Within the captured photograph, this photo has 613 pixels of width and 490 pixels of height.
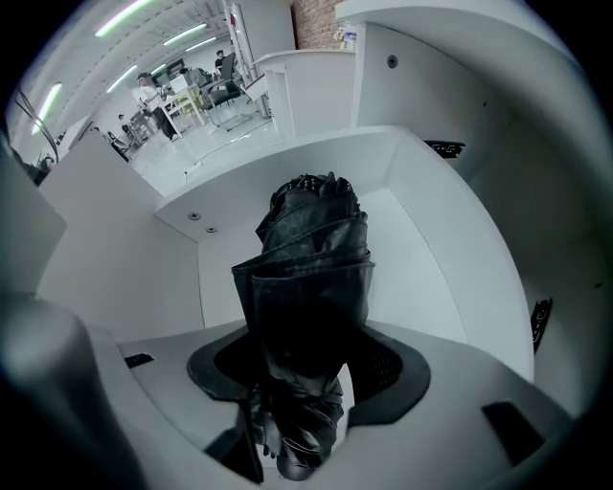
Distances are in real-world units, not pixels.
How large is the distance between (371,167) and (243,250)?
0.708ft

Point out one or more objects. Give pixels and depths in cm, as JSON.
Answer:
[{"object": "open white drawer", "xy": [426, 244], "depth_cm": 16.6}, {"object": "folded black umbrella", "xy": [311, 258], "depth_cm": 7.1}]

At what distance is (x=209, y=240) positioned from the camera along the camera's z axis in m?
0.211

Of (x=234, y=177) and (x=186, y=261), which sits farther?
(x=186, y=261)

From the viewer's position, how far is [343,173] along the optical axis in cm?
17.7

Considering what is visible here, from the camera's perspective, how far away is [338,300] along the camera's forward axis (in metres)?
0.072

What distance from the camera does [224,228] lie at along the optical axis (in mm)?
205

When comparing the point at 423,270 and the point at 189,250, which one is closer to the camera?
the point at 423,270

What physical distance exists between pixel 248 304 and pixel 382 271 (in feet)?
0.513

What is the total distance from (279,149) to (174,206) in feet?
0.481

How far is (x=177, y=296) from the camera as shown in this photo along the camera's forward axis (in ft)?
0.490

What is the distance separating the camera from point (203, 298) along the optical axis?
0.184 meters

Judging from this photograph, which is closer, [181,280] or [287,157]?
[287,157]

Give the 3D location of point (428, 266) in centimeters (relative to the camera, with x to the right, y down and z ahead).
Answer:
(16.3, 2.6, 15.7)

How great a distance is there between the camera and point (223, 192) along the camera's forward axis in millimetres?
154

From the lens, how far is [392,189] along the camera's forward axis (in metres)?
0.194

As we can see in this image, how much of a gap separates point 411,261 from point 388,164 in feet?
0.464

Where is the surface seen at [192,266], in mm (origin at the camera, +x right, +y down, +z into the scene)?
(-177, 30, 187)
